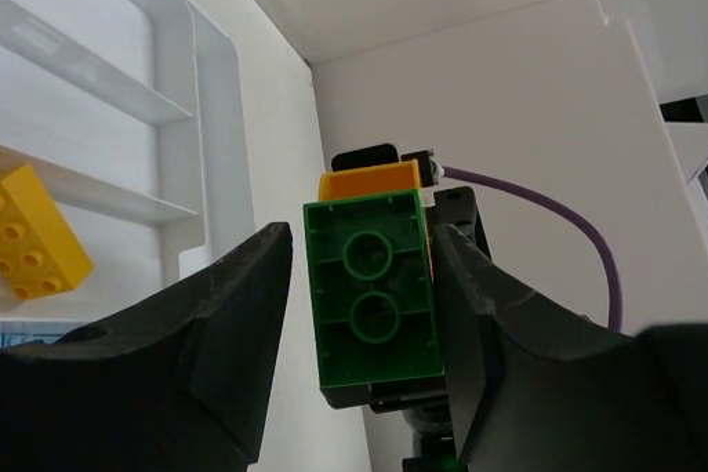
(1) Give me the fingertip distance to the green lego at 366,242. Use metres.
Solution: 0.004 metres
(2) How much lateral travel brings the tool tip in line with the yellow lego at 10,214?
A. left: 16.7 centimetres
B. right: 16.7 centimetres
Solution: A.
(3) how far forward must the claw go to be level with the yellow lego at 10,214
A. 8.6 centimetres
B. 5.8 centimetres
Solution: B.
